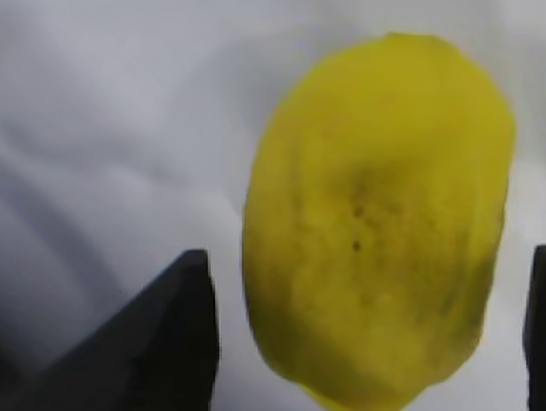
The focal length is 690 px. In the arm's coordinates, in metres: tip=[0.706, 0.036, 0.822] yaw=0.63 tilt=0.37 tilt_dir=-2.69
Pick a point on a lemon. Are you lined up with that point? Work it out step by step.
Lemon: at (376, 220)
Where the gripper would land: (365, 295)
Gap right in the image ≈ 0.006 m
Gap up in the image ≈ 0.022 m
Image right, in the arm's axes = (cos(yaw), sin(yaw)) = (cos(0.63), sin(0.63)) = (0.808, 0.589)
Image up, in the arm's axes = (-sin(yaw), cos(yaw)) = (-0.589, 0.808)
Move = gap right × image right + gap up × image up = 0.006 × (0.808, 0.589) + 0.022 × (-0.589, 0.808) = (-0.008, 0.021) m
Goal = tip + move = (0.706, 0.036) + (-0.008, 0.021) = (0.698, 0.057) m
Length of the move = √((-0.008)² + 0.021²) = 0.022 m
Lined up (within 0.02 m)? 0.022 ≥ 0.02, so no
